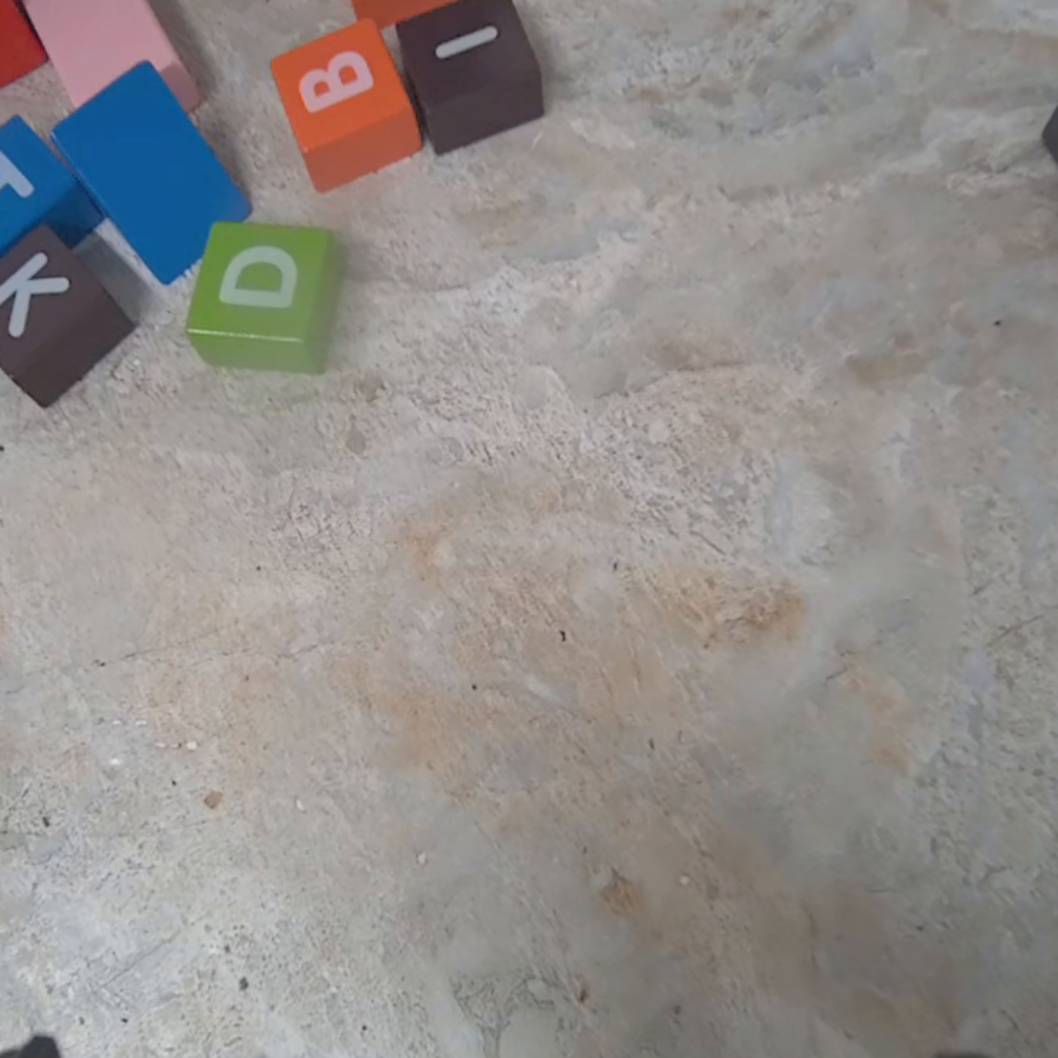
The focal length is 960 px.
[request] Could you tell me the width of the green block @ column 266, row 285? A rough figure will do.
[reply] 3 centimeters
